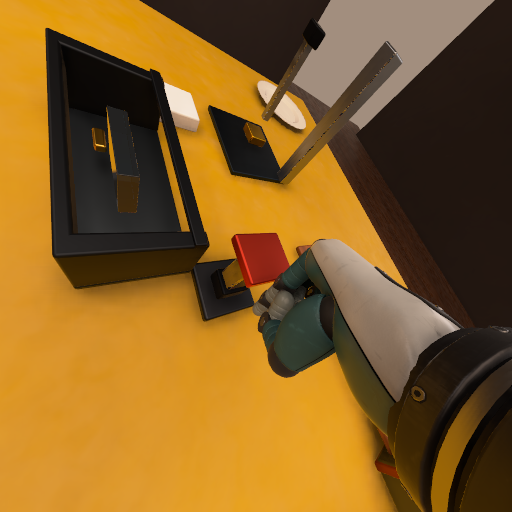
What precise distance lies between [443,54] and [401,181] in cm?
212.6

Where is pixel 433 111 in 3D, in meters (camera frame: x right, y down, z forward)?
(3.318, -2.701, 3.581)

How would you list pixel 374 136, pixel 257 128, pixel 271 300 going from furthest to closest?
pixel 374 136 → pixel 257 128 → pixel 271 300

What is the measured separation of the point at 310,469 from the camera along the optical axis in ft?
0.81

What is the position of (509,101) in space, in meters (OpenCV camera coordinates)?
(3.864, -2.355, 2.920)

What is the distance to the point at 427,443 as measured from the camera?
0.04 meters

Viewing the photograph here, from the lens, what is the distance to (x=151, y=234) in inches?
6.98

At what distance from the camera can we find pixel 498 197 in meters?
3.09

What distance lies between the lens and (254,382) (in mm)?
256

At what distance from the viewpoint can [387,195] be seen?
3.92 metres

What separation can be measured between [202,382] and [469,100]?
5484 mm

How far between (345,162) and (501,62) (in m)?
2.61

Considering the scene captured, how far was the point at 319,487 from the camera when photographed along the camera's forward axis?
24.4cm

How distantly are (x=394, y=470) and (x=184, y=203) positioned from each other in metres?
0.47

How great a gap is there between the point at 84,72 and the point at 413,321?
40.6cm

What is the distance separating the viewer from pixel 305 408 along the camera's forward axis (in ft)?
0.91

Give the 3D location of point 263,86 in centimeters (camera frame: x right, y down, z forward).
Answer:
(2.6, -59.2, 66.9)

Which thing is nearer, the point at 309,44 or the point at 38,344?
the point at 38,344

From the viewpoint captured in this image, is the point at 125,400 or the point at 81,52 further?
the point at 81,52

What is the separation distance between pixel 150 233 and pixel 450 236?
5.04 meters

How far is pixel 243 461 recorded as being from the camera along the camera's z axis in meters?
0.21

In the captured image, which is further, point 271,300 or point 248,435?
point 248,435

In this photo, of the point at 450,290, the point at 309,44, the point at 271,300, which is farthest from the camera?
the point at 450,290
